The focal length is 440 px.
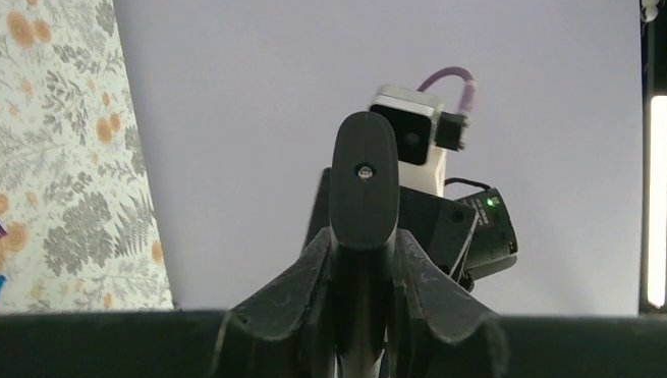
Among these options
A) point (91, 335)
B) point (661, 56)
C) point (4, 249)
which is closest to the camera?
point (91, 335)

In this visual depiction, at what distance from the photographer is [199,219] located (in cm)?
86.0

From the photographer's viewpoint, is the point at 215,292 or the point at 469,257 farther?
the point at 215,292

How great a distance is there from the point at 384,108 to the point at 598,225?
0.761 m

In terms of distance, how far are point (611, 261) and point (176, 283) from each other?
86.8 cm

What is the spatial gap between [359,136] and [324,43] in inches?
29.28

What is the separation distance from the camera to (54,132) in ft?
1.903

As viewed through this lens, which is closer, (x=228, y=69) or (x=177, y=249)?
(x=228, y=69)

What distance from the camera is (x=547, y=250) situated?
2.759 feet

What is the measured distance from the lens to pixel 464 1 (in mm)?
771

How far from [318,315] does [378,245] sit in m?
0.018

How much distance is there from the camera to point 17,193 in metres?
0.508

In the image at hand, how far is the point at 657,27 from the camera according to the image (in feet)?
6.955

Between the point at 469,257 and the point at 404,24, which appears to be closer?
the point at 469,257

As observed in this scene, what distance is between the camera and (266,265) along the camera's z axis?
87.6 cm

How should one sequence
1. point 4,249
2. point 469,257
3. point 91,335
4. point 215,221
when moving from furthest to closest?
point 215,221
point 4,249
point 469,257
point 91,335

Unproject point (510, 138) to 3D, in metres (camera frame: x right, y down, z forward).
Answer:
(0.339, -0.098, 0.807)

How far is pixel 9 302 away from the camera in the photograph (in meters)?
0.478

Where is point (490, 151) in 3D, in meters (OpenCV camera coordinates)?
(0.301, -0.072, 0.814)

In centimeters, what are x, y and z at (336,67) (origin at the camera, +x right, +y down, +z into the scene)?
(0.7, -22.3, 80.4)

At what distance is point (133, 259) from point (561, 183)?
0.779 metres

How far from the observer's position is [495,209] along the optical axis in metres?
0.322

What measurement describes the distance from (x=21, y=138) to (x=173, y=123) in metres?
0.318
